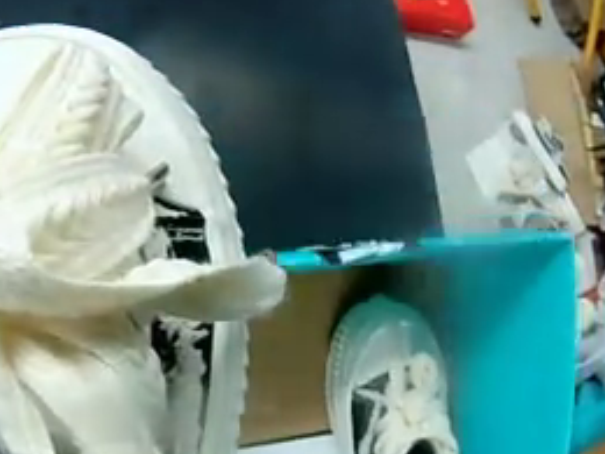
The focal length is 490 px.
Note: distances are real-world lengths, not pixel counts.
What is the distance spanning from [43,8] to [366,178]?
309mm

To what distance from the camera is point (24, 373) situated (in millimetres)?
65

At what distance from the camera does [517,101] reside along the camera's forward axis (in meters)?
1.456

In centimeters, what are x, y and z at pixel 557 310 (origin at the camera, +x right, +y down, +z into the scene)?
(17.4, 4.4, 29.6)

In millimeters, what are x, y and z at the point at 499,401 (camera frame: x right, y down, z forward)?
(159, 122, 344)

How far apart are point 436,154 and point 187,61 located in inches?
41.06

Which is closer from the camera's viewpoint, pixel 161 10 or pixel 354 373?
pixel 354 373

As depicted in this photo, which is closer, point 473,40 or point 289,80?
point 289,80

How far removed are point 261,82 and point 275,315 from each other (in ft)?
0.622

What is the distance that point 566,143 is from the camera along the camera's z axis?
4.568 feet

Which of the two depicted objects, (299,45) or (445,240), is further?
(299,45)

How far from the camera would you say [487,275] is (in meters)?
0.363

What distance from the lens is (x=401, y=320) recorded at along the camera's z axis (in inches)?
13.79

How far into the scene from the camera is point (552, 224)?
1.319m

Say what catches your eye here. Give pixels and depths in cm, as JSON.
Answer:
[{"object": "shoe", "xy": [3, 408], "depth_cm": 6.1}, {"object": "shoebox", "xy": [515, 408], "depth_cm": 32.7}]

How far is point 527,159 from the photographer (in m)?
1.371

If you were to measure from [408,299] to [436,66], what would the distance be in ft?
3.827

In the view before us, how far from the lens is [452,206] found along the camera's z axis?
1.311 meters
